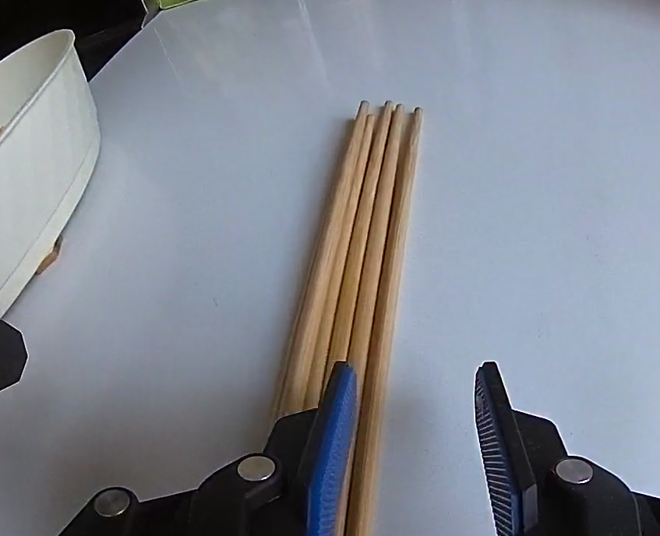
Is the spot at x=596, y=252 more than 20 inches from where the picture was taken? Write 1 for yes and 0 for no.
0
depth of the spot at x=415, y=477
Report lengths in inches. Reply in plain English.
5.3 inches or so.
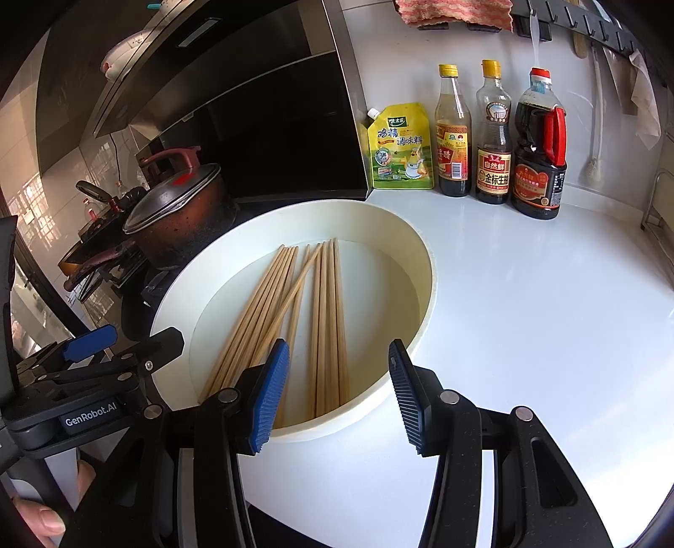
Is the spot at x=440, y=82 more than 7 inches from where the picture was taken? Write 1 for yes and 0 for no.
1
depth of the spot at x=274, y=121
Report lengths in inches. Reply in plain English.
17.4 inches or so.
